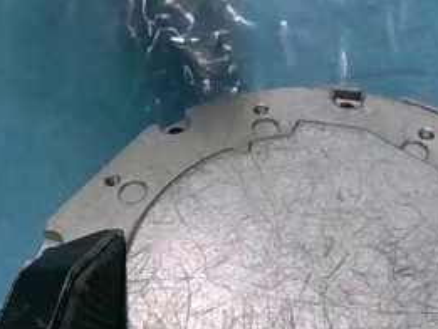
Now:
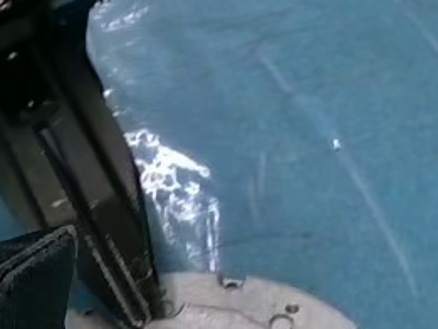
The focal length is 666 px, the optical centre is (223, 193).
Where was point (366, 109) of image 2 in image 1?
out of view
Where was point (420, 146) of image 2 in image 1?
out of view
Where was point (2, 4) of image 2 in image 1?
out of view
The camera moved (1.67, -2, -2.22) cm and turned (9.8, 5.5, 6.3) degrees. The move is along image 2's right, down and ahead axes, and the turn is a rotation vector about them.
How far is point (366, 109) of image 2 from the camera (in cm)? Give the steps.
Match in image 1: out of view, so can't triangulate
Estimated depth ≈ 25.9 cm
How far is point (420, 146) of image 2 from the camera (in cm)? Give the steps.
Match in image 1: out of view, so can't triangulate
Estimated depth ≈ 24.0 cm
